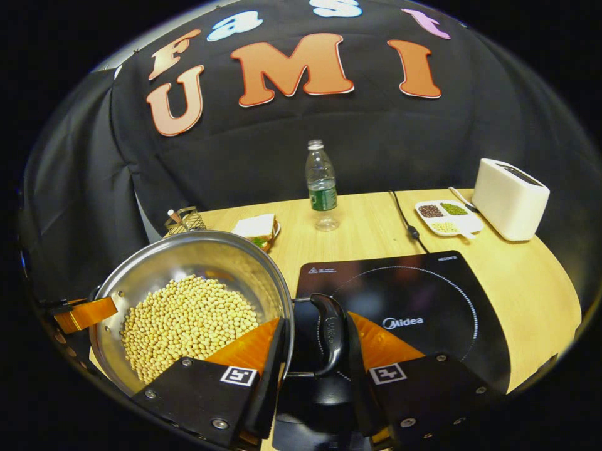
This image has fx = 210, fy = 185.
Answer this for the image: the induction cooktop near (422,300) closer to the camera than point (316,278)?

yes

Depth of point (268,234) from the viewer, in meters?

0.443 m

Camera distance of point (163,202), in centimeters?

79.7 cm

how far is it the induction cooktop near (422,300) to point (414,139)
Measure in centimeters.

58.5 cm

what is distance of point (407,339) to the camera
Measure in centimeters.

16.4 cm

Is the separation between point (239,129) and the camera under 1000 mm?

yes

